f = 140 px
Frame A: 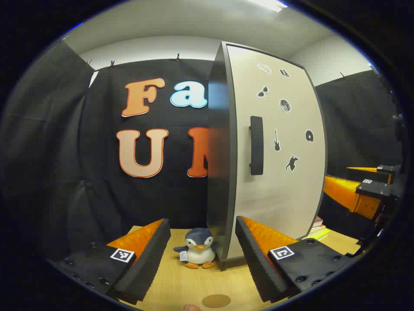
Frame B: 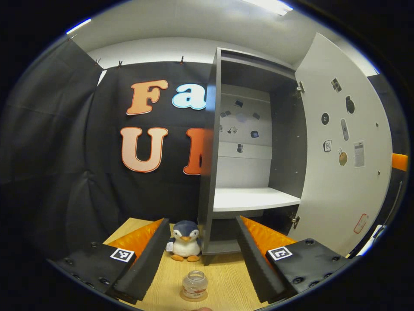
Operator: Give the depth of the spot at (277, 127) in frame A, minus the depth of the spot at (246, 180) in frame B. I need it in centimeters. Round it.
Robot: -34 centimetres
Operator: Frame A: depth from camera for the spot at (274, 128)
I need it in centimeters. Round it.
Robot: about 34 centimetres
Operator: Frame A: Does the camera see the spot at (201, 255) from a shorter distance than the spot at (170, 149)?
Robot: yes
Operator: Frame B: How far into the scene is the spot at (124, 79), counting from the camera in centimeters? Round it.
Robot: about 81 centimetres
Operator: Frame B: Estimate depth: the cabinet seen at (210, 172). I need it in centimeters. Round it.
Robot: about 38 centimetres
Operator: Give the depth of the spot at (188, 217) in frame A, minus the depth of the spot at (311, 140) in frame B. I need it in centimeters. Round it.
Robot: 35 centimetres
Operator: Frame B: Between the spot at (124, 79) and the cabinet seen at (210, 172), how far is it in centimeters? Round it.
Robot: about 111 centimetres
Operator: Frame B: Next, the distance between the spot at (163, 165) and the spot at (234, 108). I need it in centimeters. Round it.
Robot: about 55 centimetres
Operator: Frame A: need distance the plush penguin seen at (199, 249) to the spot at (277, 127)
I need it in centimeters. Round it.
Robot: about 54 centimetres
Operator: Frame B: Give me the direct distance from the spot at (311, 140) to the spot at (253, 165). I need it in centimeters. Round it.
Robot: about 34 centimetres
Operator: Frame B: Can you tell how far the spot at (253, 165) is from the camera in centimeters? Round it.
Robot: about 69 centimetres
